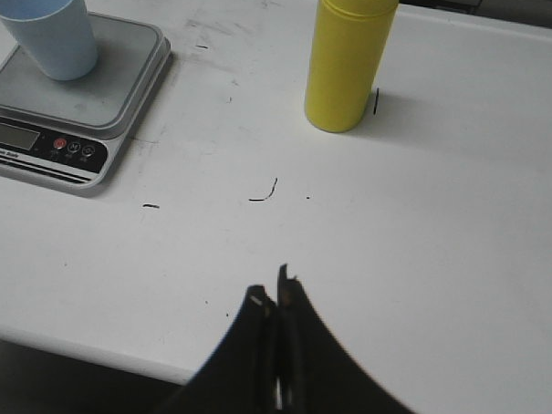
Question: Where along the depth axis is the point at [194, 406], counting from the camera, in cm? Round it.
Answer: 7 cm

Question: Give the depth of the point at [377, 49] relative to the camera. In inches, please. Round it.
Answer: 15 in

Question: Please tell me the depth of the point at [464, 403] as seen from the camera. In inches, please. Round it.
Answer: 14 in

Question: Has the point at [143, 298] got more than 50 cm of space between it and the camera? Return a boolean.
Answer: false

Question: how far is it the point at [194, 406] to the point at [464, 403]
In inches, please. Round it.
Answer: 14 in

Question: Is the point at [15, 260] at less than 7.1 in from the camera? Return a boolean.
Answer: false

